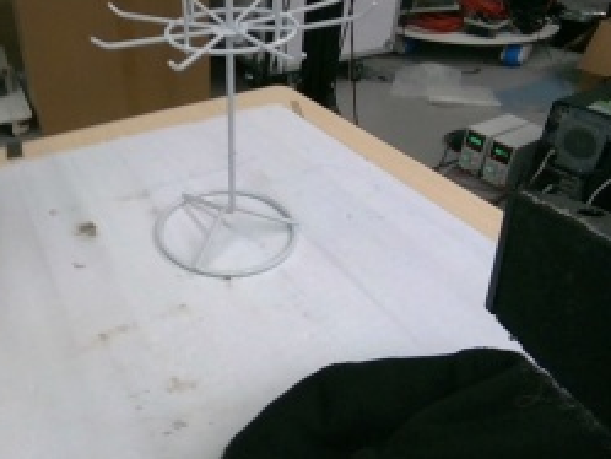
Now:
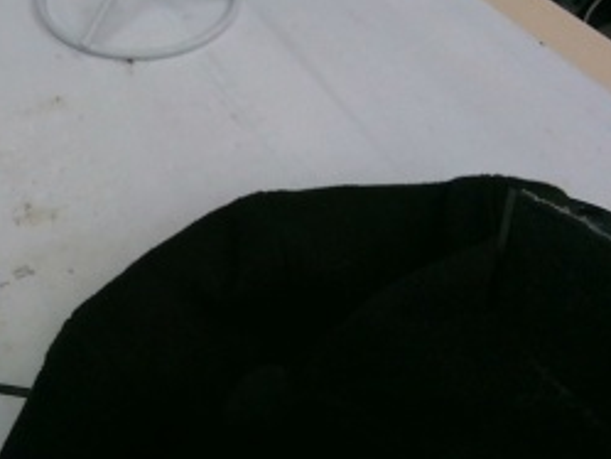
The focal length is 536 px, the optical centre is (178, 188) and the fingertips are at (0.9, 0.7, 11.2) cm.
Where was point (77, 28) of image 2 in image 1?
[188, 255]
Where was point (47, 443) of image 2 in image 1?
out of view
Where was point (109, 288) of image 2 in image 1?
[251, 425]
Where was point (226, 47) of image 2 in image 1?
[293, 266]
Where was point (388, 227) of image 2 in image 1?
[421, 381]
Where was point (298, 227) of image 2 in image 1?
[363, 383]
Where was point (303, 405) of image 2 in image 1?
out of view
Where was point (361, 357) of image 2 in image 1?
[413, 443]
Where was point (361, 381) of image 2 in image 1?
[415, 454]
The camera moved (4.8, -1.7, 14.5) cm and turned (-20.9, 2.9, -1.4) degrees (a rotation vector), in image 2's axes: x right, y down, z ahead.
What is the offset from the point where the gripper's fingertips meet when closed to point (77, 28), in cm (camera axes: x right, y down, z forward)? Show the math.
In image 1: (188, 255)
Lens distortion: small
Corrected for the turn = (188, 255) rotated by (20.9, -2.9, 1.4) degrees = (161, 56)
Disparity in x = 161 − 77 = 84 px
Pixels from centre = 161 − 178 = -17 px
Depth = (focal length × move right − pixels from centre × move ahead) / disparity = (536 × 4.8 − (-17) × 14.5) / 84 = (2572.8 − (-246.5)) / 84 = 2819.3 / 84 = 33.6 cm
Right of the camera = (x − centre x) × depth / focal length = (77 − 178) × 33.6 / 536 = -6.3 cm
Down from the camera = (y − centre y) × depth / focal length = (28 − 188) × 33.6 / 536 = -10.0 cm
Offset = (right, down, depth) − fingertips = (-6.3, -10.0, 33.6) − (0.9, 0.7, 11.2) = (-7.2, -10.7, 22.4) cm
Would the fingertips close on that exact spot? no
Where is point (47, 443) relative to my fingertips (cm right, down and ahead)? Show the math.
In image 1: out of view, so can't triangulate
Estimated depth ≈ 15.6 cm
Right of the camera = (x − centre x) × depth / focal length = (47 − 178) × 15.6 / 536 = -3.8 cm
Down from the camera = (y − centre y) × depth / focal length = (443 − 188) × 15.6 / 536 = 7.4 cm
Offset = (right, down, depth) − fingertips = (-3.8, 7.4, 15.6) − (0.9, 0.7, 11.2) = (-4.7, 6.7, 4.4) cm
Would the fingertips close on that exact spot? no
